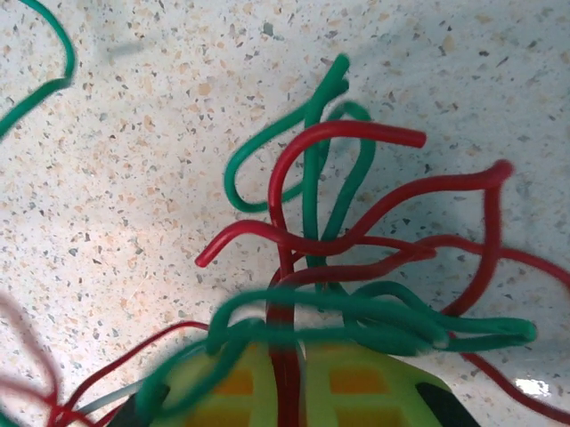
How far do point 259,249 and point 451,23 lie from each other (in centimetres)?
8.3

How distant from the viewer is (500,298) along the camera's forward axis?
9.3cm

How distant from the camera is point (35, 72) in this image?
0.132 m

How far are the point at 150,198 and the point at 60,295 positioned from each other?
0.062 meters

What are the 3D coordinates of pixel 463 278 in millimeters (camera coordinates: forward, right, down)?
(96, 49, 17)

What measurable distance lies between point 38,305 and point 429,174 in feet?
0.525

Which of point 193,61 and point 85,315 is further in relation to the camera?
point 85,315

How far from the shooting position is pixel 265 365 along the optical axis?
7.1cm

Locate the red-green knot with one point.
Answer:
(313, 253)

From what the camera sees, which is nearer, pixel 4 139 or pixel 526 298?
pixel 526 298

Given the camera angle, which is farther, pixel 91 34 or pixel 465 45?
pixel 91 34

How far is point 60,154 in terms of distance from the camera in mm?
133

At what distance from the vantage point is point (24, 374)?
0.153m

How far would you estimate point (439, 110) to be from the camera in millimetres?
93

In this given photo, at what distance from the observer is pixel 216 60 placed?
0.110m

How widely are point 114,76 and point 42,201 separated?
0.059 m

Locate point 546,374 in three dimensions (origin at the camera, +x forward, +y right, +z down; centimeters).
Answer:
(9.2, 6.9, 4.2)

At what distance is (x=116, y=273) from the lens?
131mm
